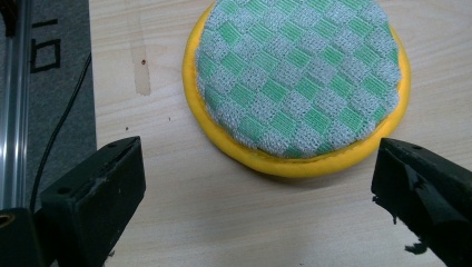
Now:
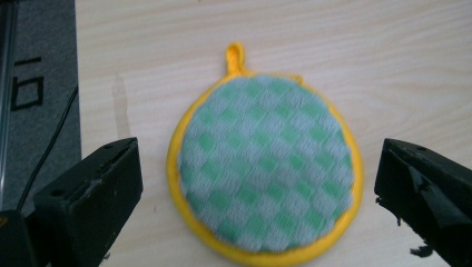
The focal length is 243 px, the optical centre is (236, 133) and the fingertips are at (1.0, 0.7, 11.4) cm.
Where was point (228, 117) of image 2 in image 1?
[254, 8]
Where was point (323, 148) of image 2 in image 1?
[366, 41]
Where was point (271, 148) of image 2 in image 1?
[303, 42]
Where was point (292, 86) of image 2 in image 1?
out of view
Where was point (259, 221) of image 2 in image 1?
[287, 119]
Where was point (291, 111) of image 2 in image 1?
[328, 3]
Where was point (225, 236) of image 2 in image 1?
[247, 136]
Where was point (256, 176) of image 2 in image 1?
[285, 71]
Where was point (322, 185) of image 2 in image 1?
[363, 81]
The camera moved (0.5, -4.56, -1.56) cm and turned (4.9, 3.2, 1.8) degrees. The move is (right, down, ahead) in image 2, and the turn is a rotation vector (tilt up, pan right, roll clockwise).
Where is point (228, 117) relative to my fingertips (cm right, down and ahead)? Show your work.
Same point in image 1: (254, 8)
Lens distortion: small
With the camera's turn undone = (254, 8) rotated by (-4.9, -3.2, -1.8) degrees = (237, 33)
Disparity in y = 33 - 117 = -84 px
Pixels from centre = 33 - 133 = -100 px
Depth = (focal length * move down - pixels from centre * move ahead) / disparity = (243 * (-4.56) - (-100) * (-1.56)) / (-84) = (-1108.08 - 156) / (-84) = -1264.08 / (-84) = 15.0 cm
Right of the camera = (x - centre x) * depth / focal length = (228 - 236) * 15.0 / 243 = -0.5 cm
Down from the camera = (y - centre y) * depth / focal length = (117 - 133) * 15.0 / 243 = -1.0 cm
Offset = (right, down, depth) - fingertips = (-0.5, -1.0, 15.0) - (1.0, 0.7, 11.4) = (-1.5, -1.7, 3.6) cm
Between the fingers? no
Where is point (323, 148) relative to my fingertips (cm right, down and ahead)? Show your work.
Same point in image 1: (366, 41)
Lens distortion: small
With the camera's turn undone = (366, 41) rotated by (-4.9, -3.2, -1.8) degrees = (343, 63)
Disparity in y = 63 - 148 = -85 px
Pixels from centre = 63 - 133 = -70 px
Depth = (focal length * move down - pixels from centre * move ahead) / disparity = (243 * (-4.56) - (-70) * (-1.56)) / (-85) = (-1108.08 - 109.2) / (-85) = -1217.28 / (-85) = 14.3 cm
Right of the camera = (x - centre x) * depth / focal length = (323 - 236) * 14.3 / 243 = 5.1 cm
Down from the camera = (y - centre y) * depth / focal length = (148 - 133) * 14.3 / 243 = 0.9 cm
Offset = (right, down, depth) - fingertips = (5.1, 0.9, 14.3) - (1.0, 0.7, 11.4) = (4.1, 0.2, 2.9) cm
Between the fingers? no
